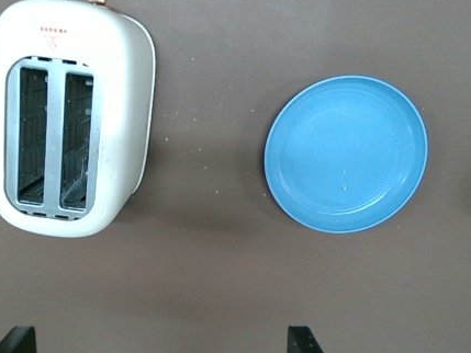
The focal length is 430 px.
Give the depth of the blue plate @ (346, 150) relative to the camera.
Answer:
It's 21 in away.
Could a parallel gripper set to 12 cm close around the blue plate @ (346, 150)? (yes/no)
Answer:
no
